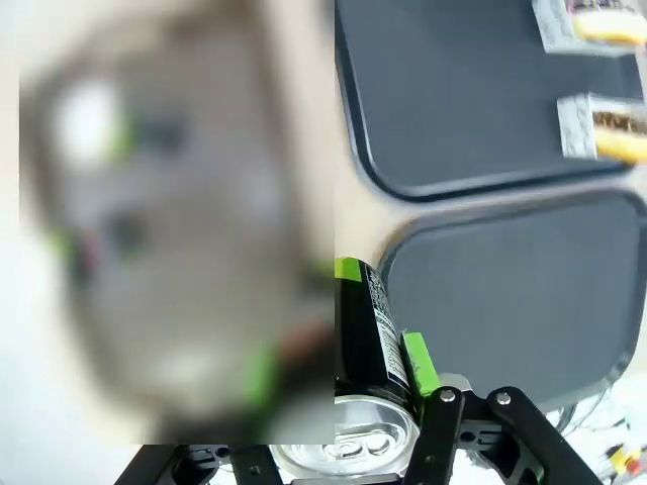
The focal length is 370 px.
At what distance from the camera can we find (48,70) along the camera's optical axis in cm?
28.0

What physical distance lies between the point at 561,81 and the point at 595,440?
78.4 cm

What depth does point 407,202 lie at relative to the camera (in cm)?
31.7

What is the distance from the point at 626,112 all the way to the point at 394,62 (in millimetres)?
223

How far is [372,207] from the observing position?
321 mm

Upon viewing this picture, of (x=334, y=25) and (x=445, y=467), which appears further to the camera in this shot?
(x=334, y=25)

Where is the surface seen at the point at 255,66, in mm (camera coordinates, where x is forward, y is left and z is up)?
(287, 59, 157)

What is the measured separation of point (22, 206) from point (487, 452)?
1.571 feet

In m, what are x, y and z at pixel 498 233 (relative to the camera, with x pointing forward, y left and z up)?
(0.323, -0.168, 0.013)

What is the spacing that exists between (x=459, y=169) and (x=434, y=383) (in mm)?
241

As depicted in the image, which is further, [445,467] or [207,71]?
[207,71]

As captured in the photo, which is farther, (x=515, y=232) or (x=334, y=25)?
(x=515, y=232)

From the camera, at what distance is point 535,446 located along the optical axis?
8.1 cm

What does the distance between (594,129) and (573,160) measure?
64 mm

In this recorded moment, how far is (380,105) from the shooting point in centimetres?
29.6

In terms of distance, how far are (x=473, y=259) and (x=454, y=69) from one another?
177 millimetres

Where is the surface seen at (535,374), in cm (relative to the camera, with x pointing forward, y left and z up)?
(36.4, -24.9, -14.9)

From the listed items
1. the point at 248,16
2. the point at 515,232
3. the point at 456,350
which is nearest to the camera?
the point at 248,16

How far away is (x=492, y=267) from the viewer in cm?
33.2

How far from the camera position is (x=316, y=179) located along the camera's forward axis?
1.032 ft

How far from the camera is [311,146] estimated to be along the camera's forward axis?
307 mm

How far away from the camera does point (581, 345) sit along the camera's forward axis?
13.92 inches

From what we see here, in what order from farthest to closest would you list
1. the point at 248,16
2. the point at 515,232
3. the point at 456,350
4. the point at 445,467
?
1. the point at 456,350
2. the point at 515,232
3. the point at 248,16
4. the point at 445,467
